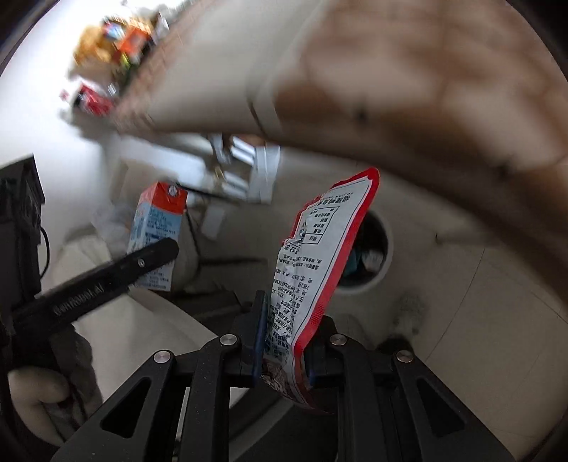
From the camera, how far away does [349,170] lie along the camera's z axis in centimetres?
80.9

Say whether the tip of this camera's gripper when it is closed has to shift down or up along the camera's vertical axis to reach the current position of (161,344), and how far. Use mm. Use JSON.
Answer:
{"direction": "down", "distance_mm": 234}

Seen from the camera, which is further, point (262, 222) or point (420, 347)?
point (262, 222)

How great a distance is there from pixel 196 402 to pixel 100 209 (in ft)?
2.807

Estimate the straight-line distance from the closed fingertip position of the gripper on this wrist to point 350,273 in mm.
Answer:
537

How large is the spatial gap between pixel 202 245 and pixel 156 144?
0.610 metres

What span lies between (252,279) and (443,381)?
3.219ft

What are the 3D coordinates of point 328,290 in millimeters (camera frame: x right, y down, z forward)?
(16, 18, 77)

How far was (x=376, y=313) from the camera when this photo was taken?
0.727m

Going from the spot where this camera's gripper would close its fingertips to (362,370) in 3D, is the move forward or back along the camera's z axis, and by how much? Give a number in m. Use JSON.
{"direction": "back", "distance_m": 0.068}

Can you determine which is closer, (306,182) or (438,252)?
(438,252)

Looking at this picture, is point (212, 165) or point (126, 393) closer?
point (126, 393)

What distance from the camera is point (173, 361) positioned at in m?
0.065

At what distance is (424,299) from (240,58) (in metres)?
0.829

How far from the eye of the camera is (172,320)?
566 millimetres

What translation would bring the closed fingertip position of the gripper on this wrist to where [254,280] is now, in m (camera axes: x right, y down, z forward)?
(-0.134, 0.147, 0.866)

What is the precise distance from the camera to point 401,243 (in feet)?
2.303

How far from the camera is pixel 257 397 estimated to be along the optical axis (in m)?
0.561

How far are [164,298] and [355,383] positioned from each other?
74.4 cm

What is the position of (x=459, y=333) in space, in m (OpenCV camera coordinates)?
(0.654, 0.344, 0.555)

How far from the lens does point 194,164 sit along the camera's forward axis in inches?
40.81

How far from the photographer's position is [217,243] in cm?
112.3

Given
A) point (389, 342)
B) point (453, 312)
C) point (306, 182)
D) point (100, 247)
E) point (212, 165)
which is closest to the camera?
point (100, 247)

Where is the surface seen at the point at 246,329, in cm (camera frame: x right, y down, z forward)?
(-1.6, 3.9, 8.9)

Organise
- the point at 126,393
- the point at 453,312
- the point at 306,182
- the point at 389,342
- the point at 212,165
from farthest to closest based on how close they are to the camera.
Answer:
the point at 212,165, the point at 306,182, the point at 389,342, the point at 453,312, the point at 126,393

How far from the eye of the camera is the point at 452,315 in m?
0.580

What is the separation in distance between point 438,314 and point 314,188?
69.9cm
